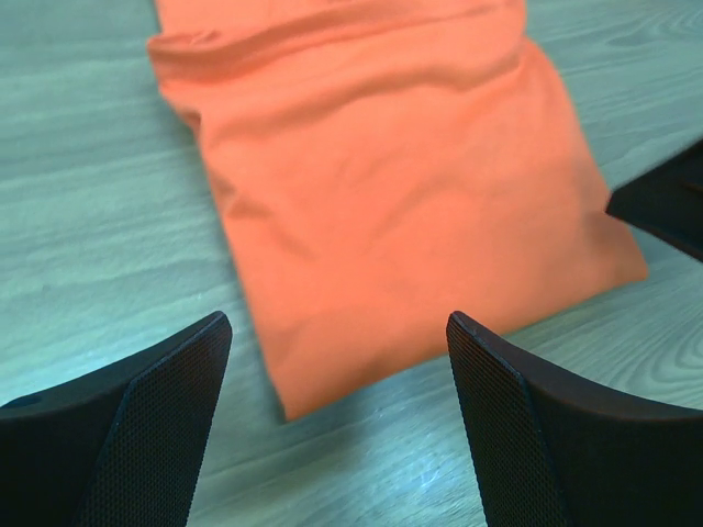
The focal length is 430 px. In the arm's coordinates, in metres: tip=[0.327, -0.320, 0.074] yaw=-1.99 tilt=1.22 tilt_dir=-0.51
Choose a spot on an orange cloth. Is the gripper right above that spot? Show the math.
Orange cloth: at (403, 175)
Where the gripper would land: (321, 337)
Gap right in the image ≈ 0.040 m
Gap up in the image ≈ 0.083 m
Image right, in the arm's axes = (cos(yaw), sin(yaw)) = (cos(-1.99), sin(-1.99)) = (-0.407, -0.913)
Image up, in the arm's axes = (-sin(yaw), cos(yaw)) = (0.913, -0.407)
Move = gap right · image right + gap up · image up = 0.040 · (-0.407, -0.913) + 0.083 · (0.913, -0.407) = (0.059, -0.070) m
New position = tip + move = (0.327, -0.320) + (0.059, -0.070) = (0.386, -0.390) m
Length of the move = √(0.059² + (-0.070)²) = 0.092 m
Lined up (within 0.02 m)? 0.092 ≥ 0.02, so no
